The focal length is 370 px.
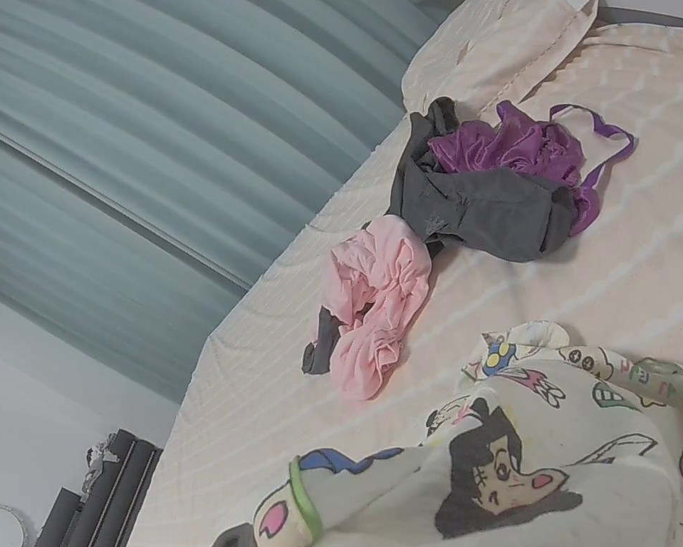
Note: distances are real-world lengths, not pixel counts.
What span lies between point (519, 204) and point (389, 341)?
9.99 inches

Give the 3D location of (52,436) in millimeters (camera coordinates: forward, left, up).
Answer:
(2200, 2327, -1282)

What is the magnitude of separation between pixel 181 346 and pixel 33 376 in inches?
51.64

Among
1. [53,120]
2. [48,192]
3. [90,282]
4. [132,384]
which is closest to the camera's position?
[53,120]

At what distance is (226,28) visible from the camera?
1.329 m

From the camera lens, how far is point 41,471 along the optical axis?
6.523 ft

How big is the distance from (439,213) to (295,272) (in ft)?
2.636

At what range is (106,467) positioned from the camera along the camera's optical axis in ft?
6.997

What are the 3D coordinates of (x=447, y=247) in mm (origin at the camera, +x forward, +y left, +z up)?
(609, -172, 44)

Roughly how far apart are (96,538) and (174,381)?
4.506 feet

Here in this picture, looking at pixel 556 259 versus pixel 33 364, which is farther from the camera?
pixel 33 364

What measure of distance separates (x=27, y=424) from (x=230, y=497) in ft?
9.167

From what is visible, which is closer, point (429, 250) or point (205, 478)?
point (429, 250)

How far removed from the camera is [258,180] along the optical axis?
171.5cm

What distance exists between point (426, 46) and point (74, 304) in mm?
2639

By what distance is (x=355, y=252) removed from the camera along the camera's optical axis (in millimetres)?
649

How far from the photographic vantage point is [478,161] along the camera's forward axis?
1.788 ft

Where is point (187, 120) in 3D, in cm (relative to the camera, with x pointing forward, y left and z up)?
(154.3, 66.3, 71.7)

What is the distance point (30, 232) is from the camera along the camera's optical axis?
1868 millimetres

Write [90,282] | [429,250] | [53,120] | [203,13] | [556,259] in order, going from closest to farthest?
1. [556,259]
2. [429,250]
3. [203,13]
4. [53,120]
5. [90,282]

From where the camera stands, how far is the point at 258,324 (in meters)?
1.262

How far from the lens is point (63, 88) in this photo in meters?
1.399

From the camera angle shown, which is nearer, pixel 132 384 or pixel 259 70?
pixel 259 70
